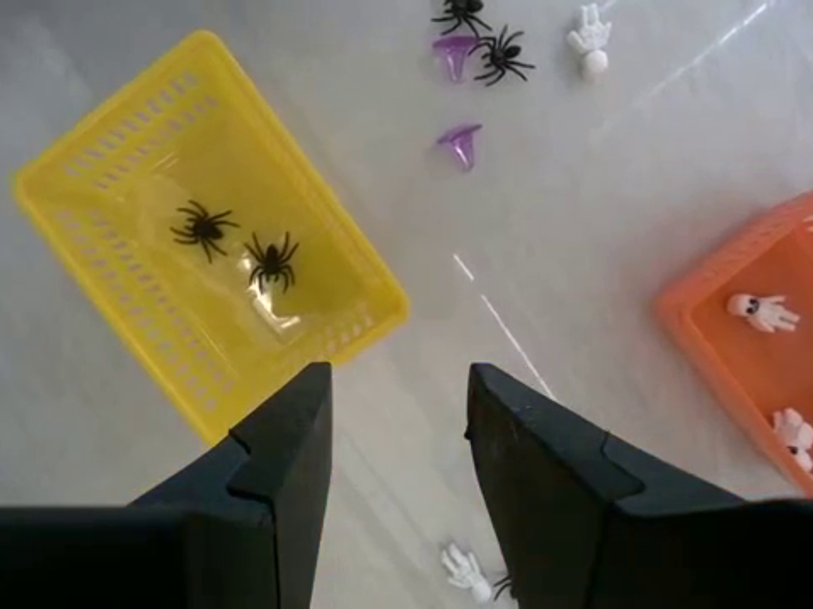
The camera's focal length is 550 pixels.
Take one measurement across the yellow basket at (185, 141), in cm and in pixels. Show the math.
Real span ≈ 11.2 cm
Opposite edges: (108, 317), (311, 168)
Apparent span = √((311 − 108)² + (317 − 168)²) = 252 px
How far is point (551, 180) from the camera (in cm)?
29.6
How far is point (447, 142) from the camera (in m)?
0.292
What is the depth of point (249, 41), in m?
0.287
